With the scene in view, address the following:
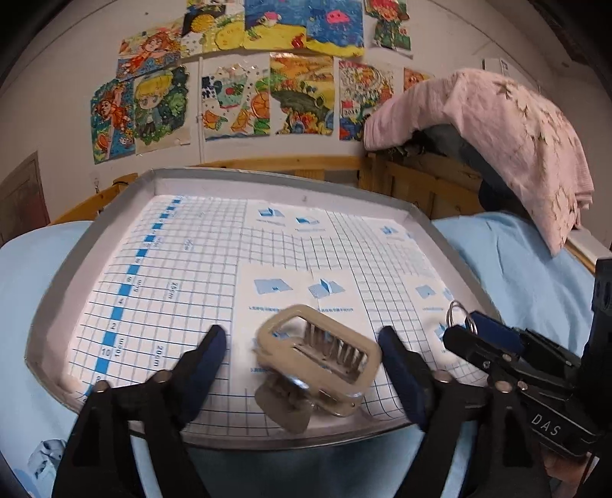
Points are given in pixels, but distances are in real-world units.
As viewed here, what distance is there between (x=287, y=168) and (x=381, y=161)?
37.3 centimetres

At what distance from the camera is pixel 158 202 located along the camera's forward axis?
8.86 inches

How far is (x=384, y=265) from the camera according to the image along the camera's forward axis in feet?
0.717

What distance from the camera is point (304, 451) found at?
96 mm

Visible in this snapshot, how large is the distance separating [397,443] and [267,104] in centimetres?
98.6

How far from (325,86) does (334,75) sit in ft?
0.225

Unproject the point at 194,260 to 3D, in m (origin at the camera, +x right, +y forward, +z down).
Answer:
(-0.084, 0.171, -0.006)

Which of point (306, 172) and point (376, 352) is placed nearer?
point (376, 352)

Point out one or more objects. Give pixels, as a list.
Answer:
- pink cloth (505, 134)
- light blue sheet (516, 260)
- shallow grey tray (91, 245)
- beige hair clip (317, 364)

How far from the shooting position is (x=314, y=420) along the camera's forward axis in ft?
0.349

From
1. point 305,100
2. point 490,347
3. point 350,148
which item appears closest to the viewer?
point 490,347

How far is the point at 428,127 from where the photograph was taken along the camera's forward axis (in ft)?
1.573

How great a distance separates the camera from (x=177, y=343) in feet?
0.393

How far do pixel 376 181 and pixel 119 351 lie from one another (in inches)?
38.51

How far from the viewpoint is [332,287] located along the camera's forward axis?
7.23 inches

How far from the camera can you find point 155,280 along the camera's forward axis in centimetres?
14.8

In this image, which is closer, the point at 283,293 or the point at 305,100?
the point at 283,293

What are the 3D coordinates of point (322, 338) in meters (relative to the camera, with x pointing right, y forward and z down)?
(0.010, 0.117, 0.036)
